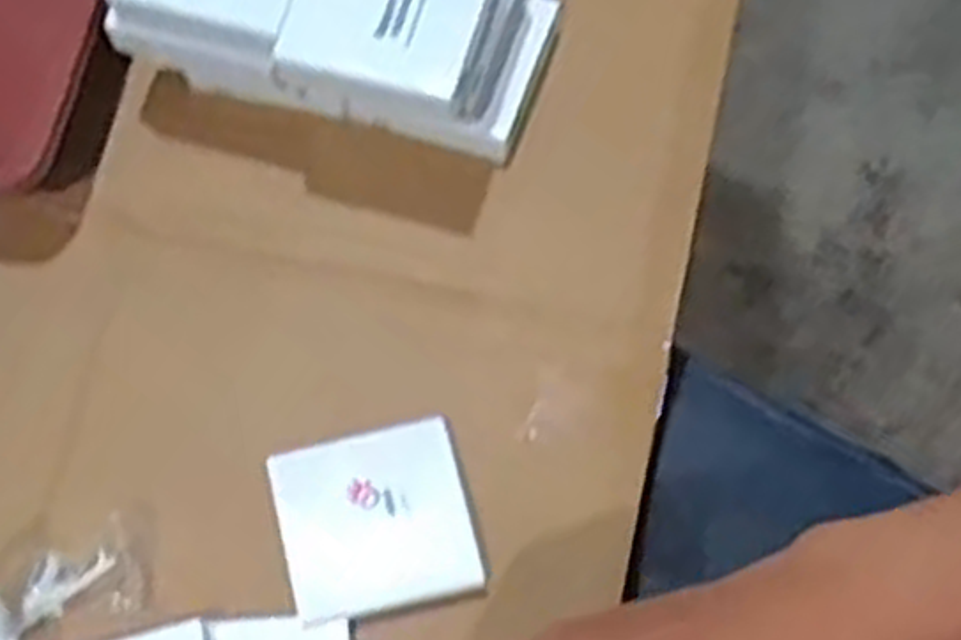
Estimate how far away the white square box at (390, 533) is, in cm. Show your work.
Edge pixels: (282, 549), (471, 504)
True size ≈ 8.9 cm
Size in pixels = √((471 - 282)² + (549 - 504)²) = 194 px
Focal length ≈ 1280 px
Distance from the camera = focal length · true size / size in pixels = 1280 · 8.9 / 194 = 58.7 cm
